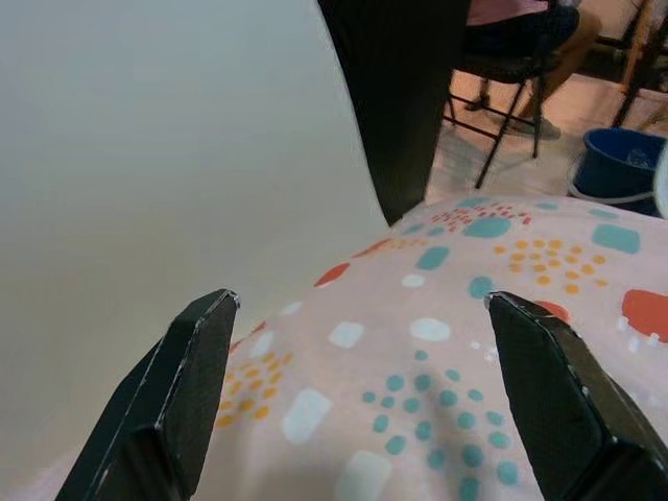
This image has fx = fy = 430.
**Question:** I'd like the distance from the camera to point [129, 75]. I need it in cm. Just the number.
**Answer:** 24.4

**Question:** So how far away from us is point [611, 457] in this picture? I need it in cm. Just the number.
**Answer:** 6.7

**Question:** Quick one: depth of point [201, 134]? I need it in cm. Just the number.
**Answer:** 28.8

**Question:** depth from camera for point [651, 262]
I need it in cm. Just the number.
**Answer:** 22.0

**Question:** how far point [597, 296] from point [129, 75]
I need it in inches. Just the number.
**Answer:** 10.9

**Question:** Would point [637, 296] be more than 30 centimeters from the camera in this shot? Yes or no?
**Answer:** No

